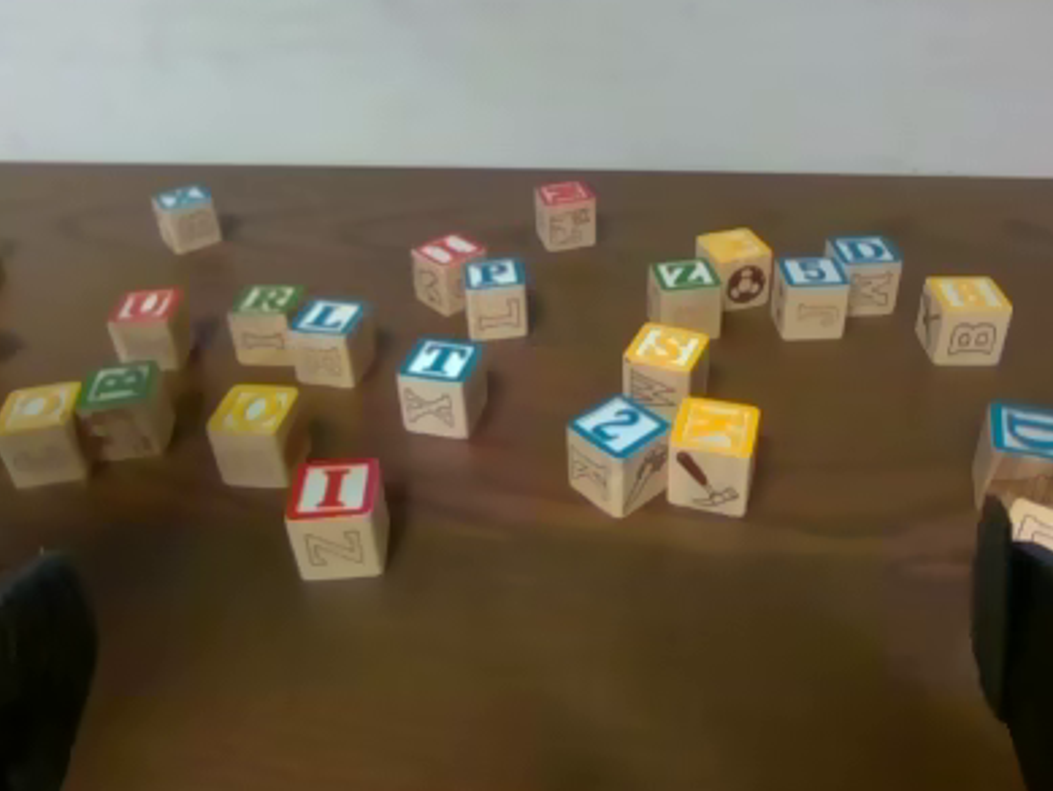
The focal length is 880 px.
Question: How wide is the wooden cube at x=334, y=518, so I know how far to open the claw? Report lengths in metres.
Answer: approx. 0.034 meters

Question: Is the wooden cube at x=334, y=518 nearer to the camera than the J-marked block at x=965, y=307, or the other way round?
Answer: the wooden cube

